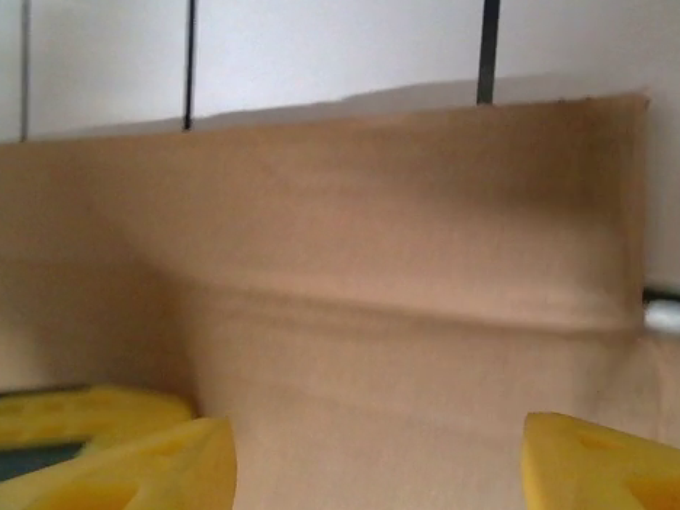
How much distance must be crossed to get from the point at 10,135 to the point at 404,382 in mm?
204

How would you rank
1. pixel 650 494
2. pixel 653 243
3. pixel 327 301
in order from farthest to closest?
pixel 327 301, pixel 653 243, pixel 650 494

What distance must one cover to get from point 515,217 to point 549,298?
20mm

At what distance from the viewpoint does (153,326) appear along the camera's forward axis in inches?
7.96

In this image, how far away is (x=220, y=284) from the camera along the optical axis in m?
0.182

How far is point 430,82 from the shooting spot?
137 millimetres

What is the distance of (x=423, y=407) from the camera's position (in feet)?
0.475

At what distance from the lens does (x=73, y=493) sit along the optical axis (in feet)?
0.240

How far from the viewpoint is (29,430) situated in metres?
0.163

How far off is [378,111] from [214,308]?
8.3cm

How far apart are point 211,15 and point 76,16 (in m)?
0.073

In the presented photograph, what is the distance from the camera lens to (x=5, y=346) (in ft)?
0.857

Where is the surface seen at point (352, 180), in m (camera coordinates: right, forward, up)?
(0.003, 0.152, 0.020)

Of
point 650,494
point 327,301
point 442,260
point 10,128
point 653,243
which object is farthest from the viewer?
point 10,128

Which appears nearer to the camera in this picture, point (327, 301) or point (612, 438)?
point (612, 438)

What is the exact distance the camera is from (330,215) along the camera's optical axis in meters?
0.157

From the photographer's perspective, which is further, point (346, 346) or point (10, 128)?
point (10, 128)

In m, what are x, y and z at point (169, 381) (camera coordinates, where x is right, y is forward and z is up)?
(-0.058, 0.199, -0.043)

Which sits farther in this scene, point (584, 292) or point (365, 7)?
point (365, 7)

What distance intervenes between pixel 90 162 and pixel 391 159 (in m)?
0.127

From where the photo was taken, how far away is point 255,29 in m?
0.167

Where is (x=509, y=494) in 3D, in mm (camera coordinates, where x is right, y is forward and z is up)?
(40, 134, -56)

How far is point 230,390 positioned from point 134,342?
48mm
